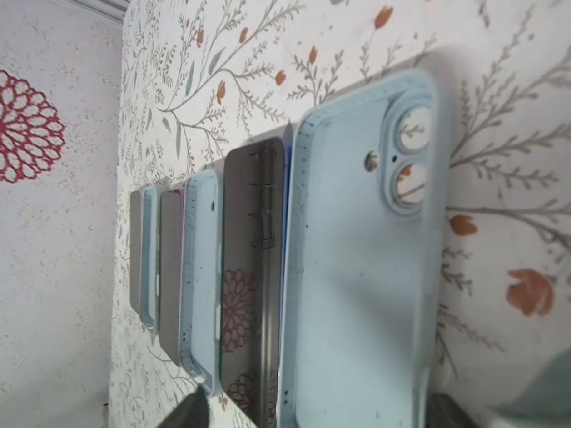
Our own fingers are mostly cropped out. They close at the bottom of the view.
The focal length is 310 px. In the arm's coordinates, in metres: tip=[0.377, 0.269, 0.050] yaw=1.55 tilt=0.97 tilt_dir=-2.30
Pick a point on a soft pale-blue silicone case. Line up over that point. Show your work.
Soft pale-blue silicone case: at (362, 246)
Going straight down, the gripper lands at: (381, 389)
Offset right in the picture ≈ -0.007 m
Offset up in the picture ≈ 0.051 m
Picture right, in the arm's axes = (cos(yaw), sin(yaw)) = (cos(1.55), sin(1.55)) = (0.021, 1.000)
Picture up, in the arm's axes = (-sin(yaw), cos(yaw)) = (-1.000, 0.021)
Move = offset right · picture right + offset up · picture up = -0.007 · (0.021, 1.000) + 0.051 · (-1.000, 0.021) = (-0.051, -0.006) m
New position = tip + move = (0.377, 0.269) + (-0.051, -0.006) = (0.326, 0.263) m
Distance to move = √((-0.051)² + (-0.006)²) = 0.051 m
Lined up before moving (within 0.02 m)? 0.051 ≥ 0.02, so no
